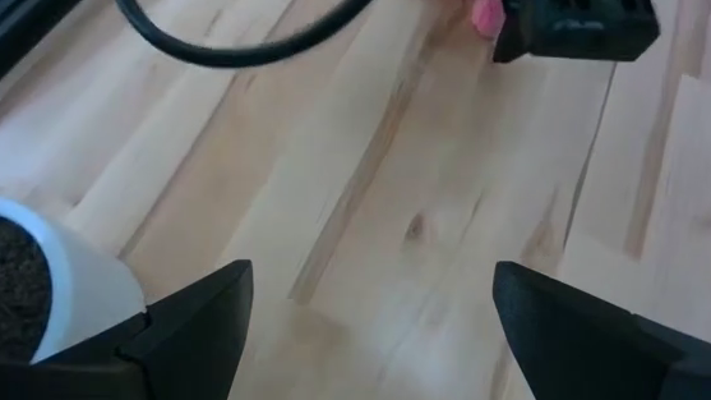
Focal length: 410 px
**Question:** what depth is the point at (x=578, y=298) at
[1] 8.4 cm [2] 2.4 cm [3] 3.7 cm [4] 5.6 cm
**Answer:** [1] 8.4 cm

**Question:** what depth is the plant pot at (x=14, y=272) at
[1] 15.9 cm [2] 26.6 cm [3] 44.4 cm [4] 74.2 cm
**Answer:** [1] 15.9 cm

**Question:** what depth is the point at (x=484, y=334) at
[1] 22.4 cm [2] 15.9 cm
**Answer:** [1] 22.4 cm

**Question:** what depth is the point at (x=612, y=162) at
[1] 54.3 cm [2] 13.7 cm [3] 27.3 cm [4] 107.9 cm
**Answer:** [3] 27.3 cm

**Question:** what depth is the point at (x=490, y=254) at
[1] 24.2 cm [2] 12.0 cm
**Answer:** [1] 24.2 cm

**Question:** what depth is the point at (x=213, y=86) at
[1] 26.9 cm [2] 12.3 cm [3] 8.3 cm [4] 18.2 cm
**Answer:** [1] 26.9 cm

